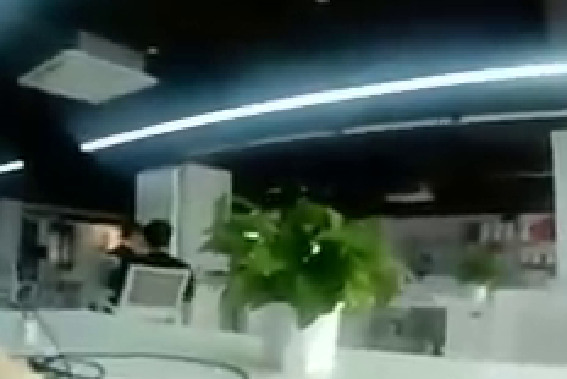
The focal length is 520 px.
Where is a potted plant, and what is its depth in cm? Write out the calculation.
Location: (304, 262)
Endpoints: (245, 308), (378, 226)
Size in pixels = sqrt((378 - 245)^2 + (308 - 226)^2) = 156 px
Actual size: about 27.4 cm
Distance from the camera = focal length * actual size / size in pixels = 520 * 27.4 / 156 = 91.3 cm
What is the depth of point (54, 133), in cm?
493.1
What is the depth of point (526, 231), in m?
4.58
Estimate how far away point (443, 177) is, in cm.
497.0
